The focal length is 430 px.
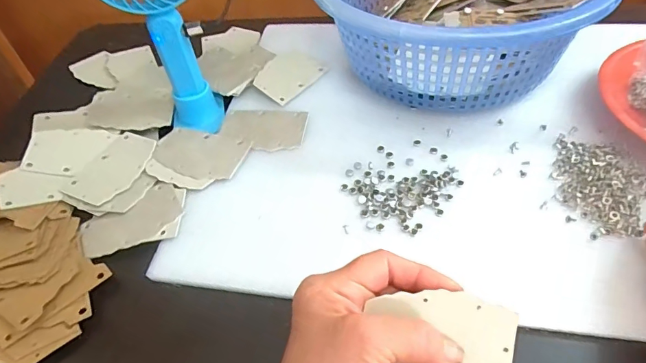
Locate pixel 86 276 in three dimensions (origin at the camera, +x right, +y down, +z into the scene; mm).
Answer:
(-180, 72, 328)

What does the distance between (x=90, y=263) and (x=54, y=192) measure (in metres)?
0.09

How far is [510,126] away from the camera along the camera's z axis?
399mm

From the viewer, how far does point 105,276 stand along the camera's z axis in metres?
0.33

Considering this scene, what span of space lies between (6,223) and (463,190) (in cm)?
37.5

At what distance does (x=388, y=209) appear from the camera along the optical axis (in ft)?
1.14

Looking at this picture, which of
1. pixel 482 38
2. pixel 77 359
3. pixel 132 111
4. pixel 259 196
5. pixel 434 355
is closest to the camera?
pixel 434 355

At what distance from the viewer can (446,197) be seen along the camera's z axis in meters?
0.35

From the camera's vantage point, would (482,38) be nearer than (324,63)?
Yes

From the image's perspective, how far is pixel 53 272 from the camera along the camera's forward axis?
1.075ft

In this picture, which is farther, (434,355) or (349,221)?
(349,221)

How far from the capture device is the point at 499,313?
242mm

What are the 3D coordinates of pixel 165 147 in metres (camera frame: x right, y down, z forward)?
(-0.152, -0.033, 0.417)

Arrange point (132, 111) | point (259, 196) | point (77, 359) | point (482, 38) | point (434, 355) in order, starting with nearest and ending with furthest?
1. point (434, 355)
2. point (77, 359)
3. point (482, 38)
4. point (259, 196)
5. point (132, 111)

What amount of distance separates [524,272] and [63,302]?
0.33m

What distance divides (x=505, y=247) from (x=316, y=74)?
0.27 meters

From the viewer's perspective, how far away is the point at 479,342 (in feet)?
0.80

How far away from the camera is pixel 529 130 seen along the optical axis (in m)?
0.39

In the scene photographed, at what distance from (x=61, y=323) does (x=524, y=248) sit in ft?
1.11

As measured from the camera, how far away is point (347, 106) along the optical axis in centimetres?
44.0

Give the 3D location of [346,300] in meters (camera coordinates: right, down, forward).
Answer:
(0.013, 0.065, 0.236)

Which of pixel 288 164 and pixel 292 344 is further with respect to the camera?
pixel 288 164

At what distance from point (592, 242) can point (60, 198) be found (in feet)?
1.43
